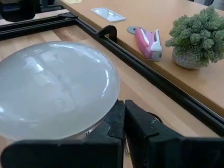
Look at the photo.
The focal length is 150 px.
[request] Of the two, the surface at column 7, row 25 and the surface at column 127, row 113, which is closest to the camera?
[reply] the surface at column 127, row 113
[request] how far away is the surface at column 54, row 26 from the surface at column 142, row 64
No need to be exact.
[reply] 35 cm
[request] Would the surface at column 132, row 114 be more than 6 cm from the camera in this shot?
[reply] yes
[request] which one closer to camera, the surface at column 202, row 80 or the surface at column 54, row 26?
[reply] the surface at column 202, row 80
[request] Is it the surface at column 161, row 101 or the surface at column 142, row 64 that's closer to the camera?
[reply] the surface at column 161, row 101
[request] Taking depth into account, what's the distance between the surface at column 161, row 101 and the surface at column 132, row 114? No need to be exact.
[reply] 25 cm
